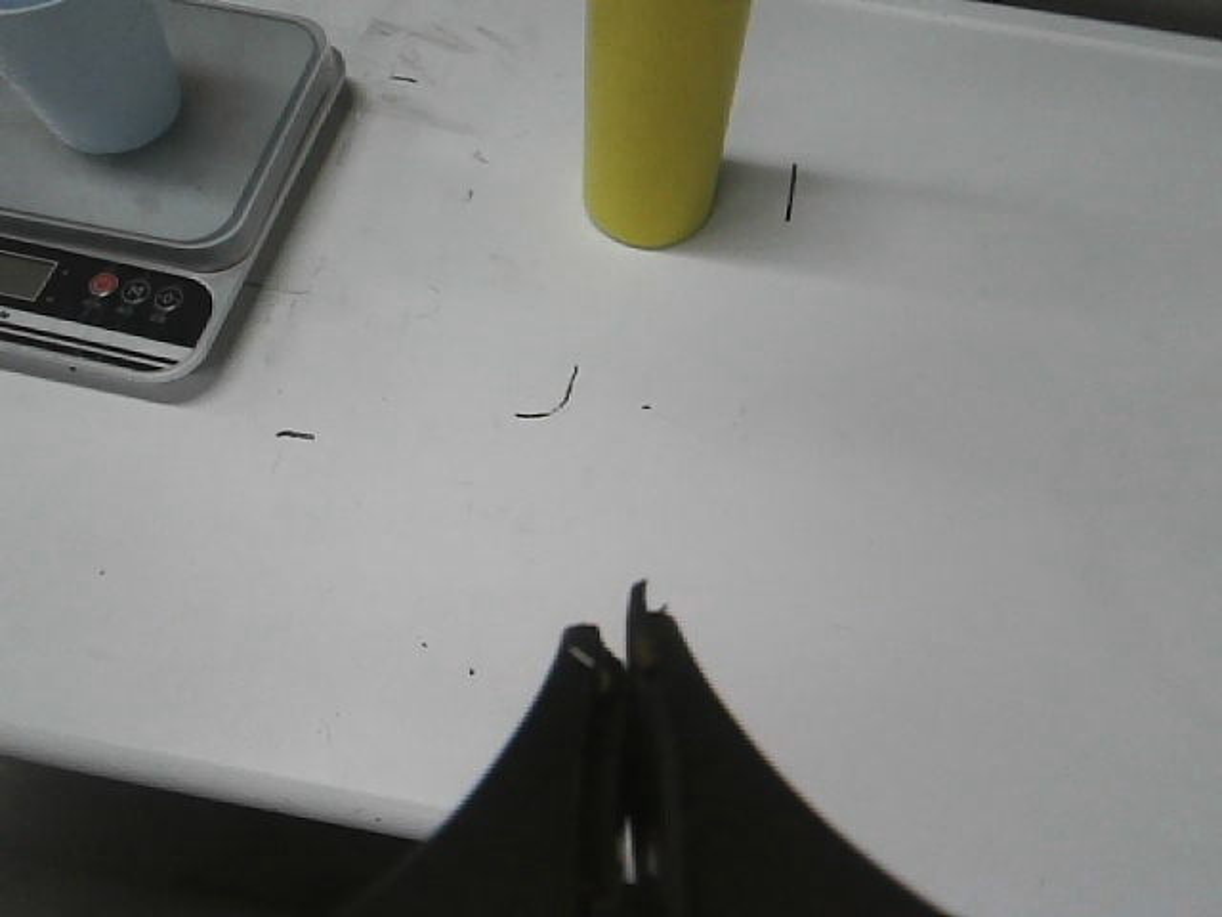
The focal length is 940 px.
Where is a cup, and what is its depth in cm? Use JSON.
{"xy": [659, 56], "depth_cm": 33.2}
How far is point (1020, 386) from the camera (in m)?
0.423
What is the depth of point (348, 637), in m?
0.358
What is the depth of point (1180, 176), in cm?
48.8
